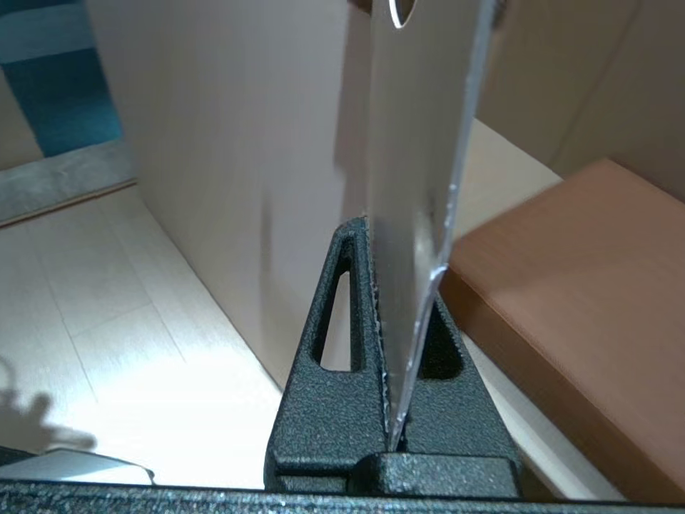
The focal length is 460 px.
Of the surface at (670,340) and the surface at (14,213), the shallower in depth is the surface at (670,340).
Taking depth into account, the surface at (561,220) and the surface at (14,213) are 1389 mm apart.
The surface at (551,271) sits 627 mm from the camera.
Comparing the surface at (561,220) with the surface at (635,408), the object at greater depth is the surface at (561,220).
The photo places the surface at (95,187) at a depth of 1348 mm.
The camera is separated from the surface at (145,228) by 1277 mm.
